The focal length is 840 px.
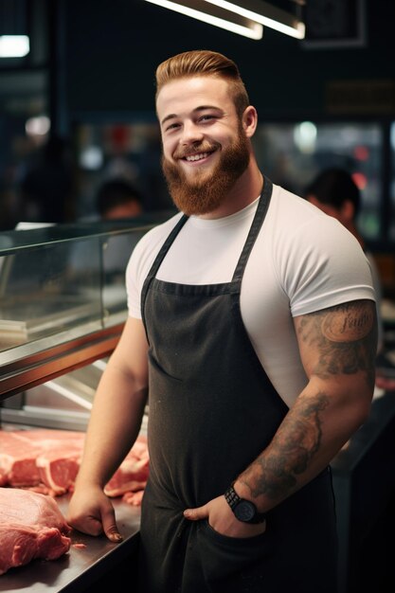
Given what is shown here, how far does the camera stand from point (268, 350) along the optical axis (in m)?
2.07

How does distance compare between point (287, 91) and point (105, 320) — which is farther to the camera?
point (287, 91)

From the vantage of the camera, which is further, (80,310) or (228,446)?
(80,310)

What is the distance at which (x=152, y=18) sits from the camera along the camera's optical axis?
25.8 feet

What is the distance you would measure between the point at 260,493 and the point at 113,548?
1.54 ft

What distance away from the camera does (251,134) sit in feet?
7.45

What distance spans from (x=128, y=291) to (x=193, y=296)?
35 centimetres

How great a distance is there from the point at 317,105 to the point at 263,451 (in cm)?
590

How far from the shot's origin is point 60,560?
215 centimetres

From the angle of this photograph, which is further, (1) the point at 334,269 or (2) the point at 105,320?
(2) the point at 105,320

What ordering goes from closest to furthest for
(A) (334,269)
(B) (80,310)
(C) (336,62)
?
(A) (334,269) < (B) (80,310) < (C) (336,62)

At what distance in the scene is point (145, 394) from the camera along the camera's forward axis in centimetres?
250

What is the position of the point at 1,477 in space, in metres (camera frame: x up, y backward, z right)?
(-0.56, -2.58, -0.60)

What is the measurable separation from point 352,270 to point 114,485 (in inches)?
44.0

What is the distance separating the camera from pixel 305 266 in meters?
1.97

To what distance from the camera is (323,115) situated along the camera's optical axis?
24.6ft

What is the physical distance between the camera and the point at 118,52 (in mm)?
8070

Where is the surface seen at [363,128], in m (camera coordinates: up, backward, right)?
(1.49, -7.49, 1.47)

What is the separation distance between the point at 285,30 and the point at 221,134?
0.97 m

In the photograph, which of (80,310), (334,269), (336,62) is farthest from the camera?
(336,62)

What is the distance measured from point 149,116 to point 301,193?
1.67 meters

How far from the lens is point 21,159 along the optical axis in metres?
11.5

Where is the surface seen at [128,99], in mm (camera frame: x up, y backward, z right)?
(1886, -8102, -664)
